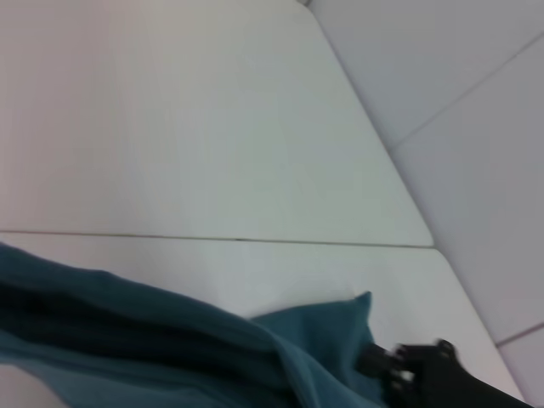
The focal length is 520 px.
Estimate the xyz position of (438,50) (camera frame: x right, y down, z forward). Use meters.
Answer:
(0.291, -0.265, 0.883)

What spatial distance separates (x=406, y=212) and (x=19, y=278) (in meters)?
0.643

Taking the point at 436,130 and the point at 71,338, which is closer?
the point at 71,338

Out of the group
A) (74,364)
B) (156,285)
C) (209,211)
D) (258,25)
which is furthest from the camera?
(258,25)

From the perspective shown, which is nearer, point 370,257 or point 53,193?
point 53,193

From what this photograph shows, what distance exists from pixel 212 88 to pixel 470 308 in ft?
1.679

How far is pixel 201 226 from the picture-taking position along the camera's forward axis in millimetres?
502

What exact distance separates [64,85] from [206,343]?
10.93 inches

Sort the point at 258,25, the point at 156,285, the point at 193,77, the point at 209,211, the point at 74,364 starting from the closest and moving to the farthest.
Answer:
the point at 74,364 < the point at 156,285 < the point at 209,211 < the point at 193,77 < the point at 258,25

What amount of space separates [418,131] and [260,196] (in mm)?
429

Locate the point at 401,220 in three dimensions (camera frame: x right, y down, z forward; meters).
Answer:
(0.214, 0.022, 0.820)

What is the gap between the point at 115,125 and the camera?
0.502 m

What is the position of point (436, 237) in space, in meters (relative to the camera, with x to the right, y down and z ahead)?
(0.285, 0.051, 0.873)

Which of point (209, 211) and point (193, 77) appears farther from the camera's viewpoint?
point (193, 77)

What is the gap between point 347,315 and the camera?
564 mm

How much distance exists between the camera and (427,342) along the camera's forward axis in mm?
658

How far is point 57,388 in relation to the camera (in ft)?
1.079

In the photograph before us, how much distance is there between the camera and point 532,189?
761 millimetres

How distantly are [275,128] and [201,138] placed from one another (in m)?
0.157

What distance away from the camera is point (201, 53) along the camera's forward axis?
0.691m

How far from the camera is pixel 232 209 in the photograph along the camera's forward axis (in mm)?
550

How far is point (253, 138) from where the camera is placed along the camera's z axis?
661 mm

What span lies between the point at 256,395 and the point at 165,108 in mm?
323
